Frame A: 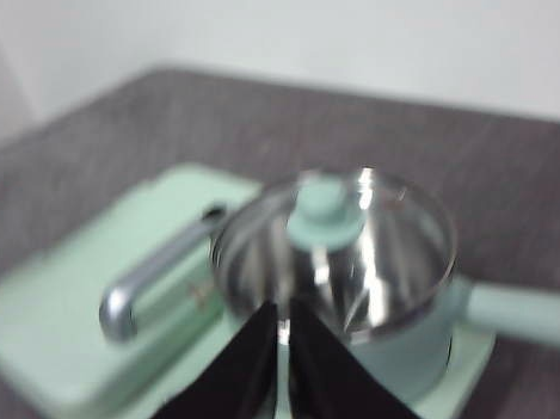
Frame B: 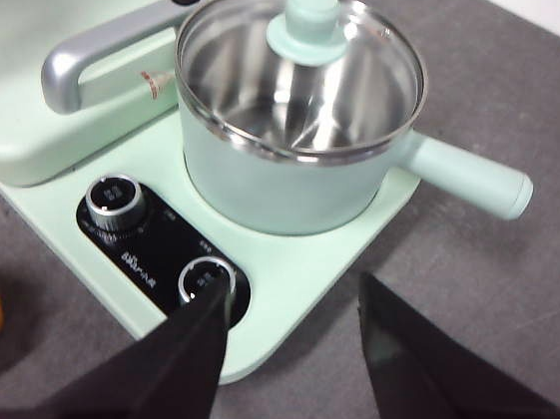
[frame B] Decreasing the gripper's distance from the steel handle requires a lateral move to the left.
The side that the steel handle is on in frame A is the left.
